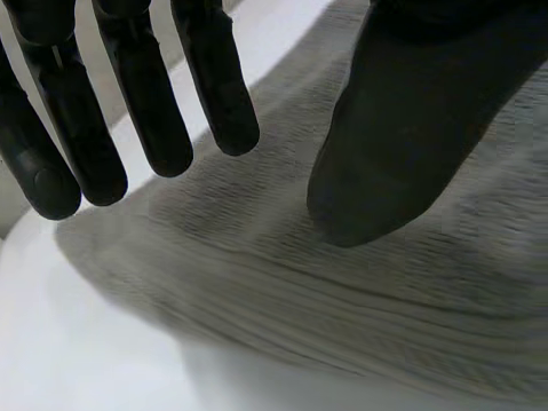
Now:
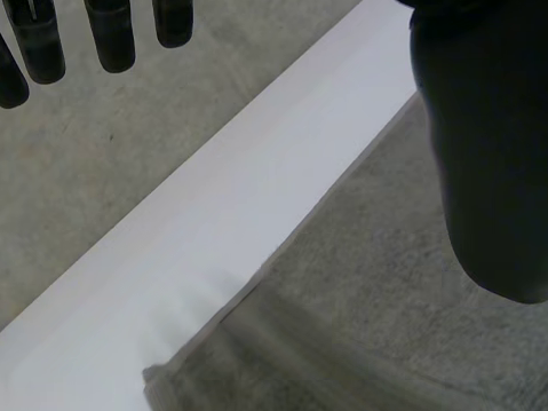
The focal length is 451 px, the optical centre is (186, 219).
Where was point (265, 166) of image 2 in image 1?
[263, 49]
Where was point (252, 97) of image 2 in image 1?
out of view
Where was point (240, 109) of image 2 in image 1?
out of view
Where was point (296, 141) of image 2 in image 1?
[298, 20]
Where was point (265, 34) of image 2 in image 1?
out of view
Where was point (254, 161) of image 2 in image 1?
[255, 44]
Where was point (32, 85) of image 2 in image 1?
out of view
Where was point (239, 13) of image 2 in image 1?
out of view
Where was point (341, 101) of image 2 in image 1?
out of view
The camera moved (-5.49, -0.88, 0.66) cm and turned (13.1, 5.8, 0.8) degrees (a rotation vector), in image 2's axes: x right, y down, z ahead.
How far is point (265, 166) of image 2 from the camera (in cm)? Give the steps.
In image 1: (263, 49)
Lens distortion: small
With the camera's turn undone = (263, 49) rotated by (-13.1, -5.8, -0.8) degrees = (212, 160)
Disparity in x = 212 - 265 = -53 px
Pixels from centre = 212 - 186 = 26 px
Depth = (focal length * move right - pixels from centre * move ahead) / disparity = (451 * (-5.49) - 26 * 0.66) / (-53) = (-2475.99 - 17.16) / (-53) = -2493.15 / (-53) = 47.0 cm
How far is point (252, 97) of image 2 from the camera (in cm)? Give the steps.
In image 1: out of view, so can't triangulate
Depth ~ 70.7 cm
